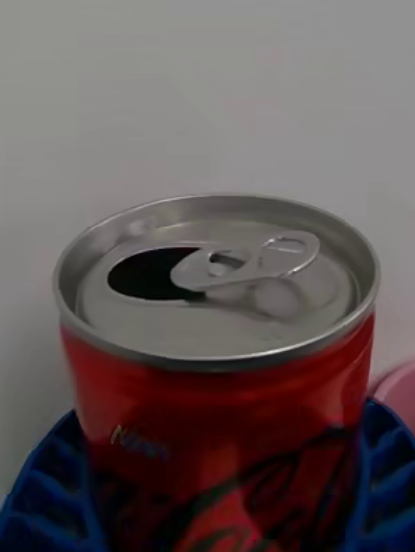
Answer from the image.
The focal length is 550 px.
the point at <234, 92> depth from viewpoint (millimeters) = 165
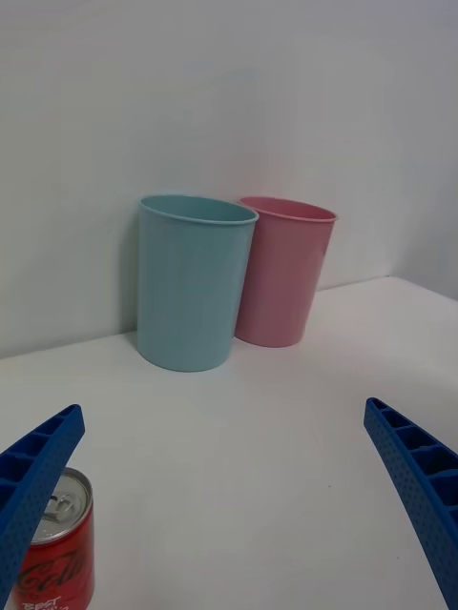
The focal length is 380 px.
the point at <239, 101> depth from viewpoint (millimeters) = 565
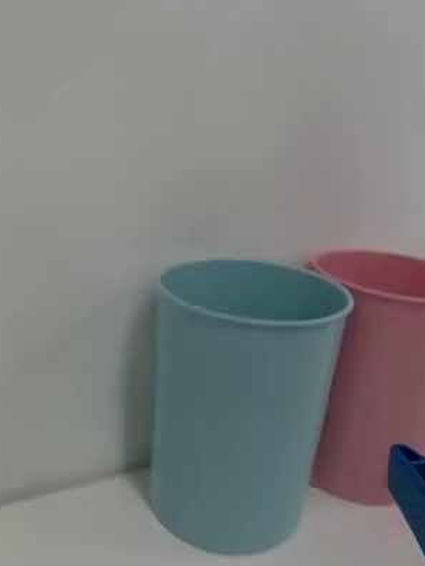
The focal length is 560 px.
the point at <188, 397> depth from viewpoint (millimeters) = 439
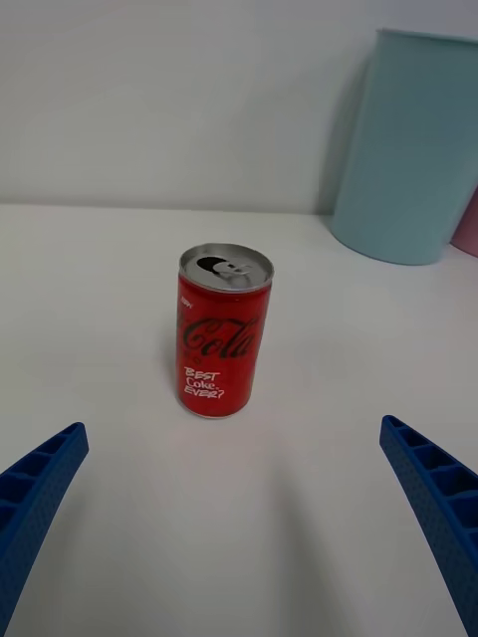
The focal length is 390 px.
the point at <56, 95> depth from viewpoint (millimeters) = 444
